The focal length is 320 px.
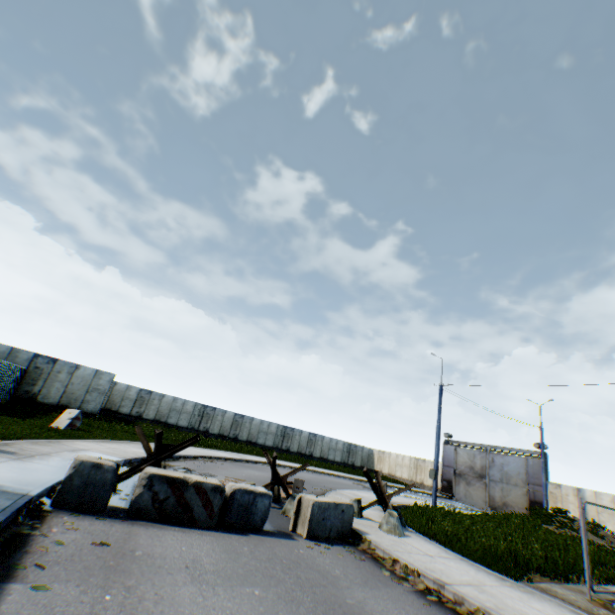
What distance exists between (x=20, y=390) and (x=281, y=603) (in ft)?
78.4

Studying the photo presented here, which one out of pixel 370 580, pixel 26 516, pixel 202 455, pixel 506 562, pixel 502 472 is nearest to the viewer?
pixel 26 516

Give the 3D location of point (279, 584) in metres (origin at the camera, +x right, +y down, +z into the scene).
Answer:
(-0.44, 4.45, 5.03)

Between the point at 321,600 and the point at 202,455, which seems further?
the point at 202,455

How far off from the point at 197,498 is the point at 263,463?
60.7 feet

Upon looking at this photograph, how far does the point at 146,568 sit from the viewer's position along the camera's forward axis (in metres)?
4.55

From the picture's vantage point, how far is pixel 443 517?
1444cm

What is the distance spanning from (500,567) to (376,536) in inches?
143

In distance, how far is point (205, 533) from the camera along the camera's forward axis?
6.53m

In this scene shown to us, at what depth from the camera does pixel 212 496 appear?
23.3ft

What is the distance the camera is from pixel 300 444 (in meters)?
42.1

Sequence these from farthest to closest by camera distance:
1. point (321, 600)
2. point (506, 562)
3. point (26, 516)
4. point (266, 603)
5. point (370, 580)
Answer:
point (506, 562)
point (370, 580)
point (26, 516)
point (321, 600)
point (266, 603)

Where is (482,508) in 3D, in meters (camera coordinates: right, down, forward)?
(18.49, 21.33, 32.95)

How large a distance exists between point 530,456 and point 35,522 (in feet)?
126

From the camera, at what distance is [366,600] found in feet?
17.0

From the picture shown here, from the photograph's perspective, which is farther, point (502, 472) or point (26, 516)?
point (502, 472)

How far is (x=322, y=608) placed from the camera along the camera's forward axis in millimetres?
4596

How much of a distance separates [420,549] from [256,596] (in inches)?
241

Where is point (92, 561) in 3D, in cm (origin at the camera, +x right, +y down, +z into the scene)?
(-299, 356, 442)

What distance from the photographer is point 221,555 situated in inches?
222

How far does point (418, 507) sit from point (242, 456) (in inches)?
529

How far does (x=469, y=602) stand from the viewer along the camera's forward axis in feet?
18.9

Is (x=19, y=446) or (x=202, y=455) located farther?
(x=202, y=455)
